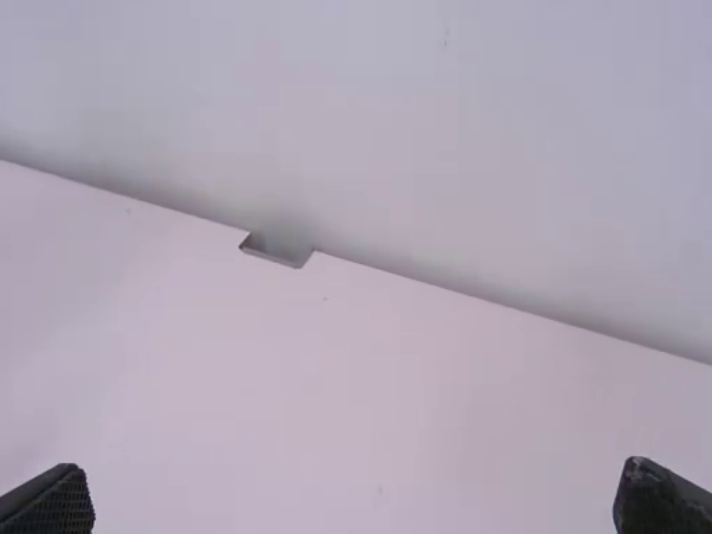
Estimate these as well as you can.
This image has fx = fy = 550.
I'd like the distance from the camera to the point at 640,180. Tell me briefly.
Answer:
Estimated at 39.8cm.
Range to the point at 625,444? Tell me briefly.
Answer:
About 37.4cm from the camera.
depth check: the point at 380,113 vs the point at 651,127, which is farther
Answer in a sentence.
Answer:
It's the point at 380,113.
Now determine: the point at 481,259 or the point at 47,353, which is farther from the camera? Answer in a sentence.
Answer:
The point at 481,259 is further away.
